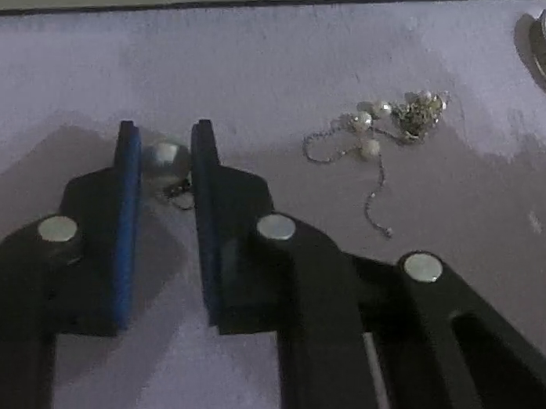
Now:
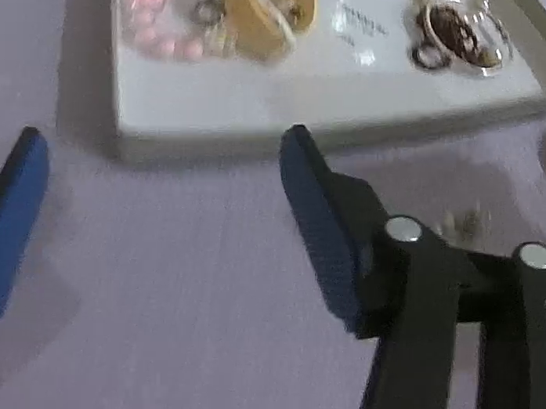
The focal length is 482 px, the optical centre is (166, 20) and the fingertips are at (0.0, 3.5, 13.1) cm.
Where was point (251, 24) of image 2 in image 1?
out of view
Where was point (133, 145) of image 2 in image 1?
out of view
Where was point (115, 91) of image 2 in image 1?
out of view
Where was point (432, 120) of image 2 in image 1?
out of view
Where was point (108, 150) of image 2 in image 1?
out of view
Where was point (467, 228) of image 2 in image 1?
[411, 118]
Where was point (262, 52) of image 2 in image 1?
out of view
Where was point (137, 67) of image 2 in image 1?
out of view
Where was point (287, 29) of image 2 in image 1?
out of view
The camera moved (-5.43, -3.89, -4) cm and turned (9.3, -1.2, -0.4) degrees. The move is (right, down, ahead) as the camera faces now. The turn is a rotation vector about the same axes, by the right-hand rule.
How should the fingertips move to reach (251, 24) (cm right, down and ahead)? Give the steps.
Match in image 1: out of view, so can't triangulate
Estimated depth ≈ 24.4 cm
Right of the camera = (x − centre x) × depth / focal length = (251 − 166) × 24.4 / 482 = 4.3 cm
Down from the camera = (y − centre y) × depth / focal length = (24 − 20) × 24.4 / 482 = 0.2 cm
From the fingertips = (right, down, depth) − fingertips = (4.3, 0.2, 24.4) − (0.0, 3.5, 13.1) = (4.3, -3.3, 11.3) cm
Would the fingertips close on that exact spot? no
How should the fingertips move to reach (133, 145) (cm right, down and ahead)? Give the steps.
Match in image 1: out of view, so can't triangulate
Estimated depth ≈ 18.8 cm
Right of the camera = (x − centre x) × depth / focal length = (133 − 166) × 18.8 / 482 = -1.3 cm
Down from the camera = (y − centre y) × depth / focal length = (145 − 20) × 18.8 / 482 = 4.9 cm
From the fingertips = (right, down, depth) − fingertips = (-1.3, 4.9, 18.8) − (0.0, 3.5, 13.1) = (-1.3, 1.4, 5.7) cm
Would the fingertips close on that exact spot? no
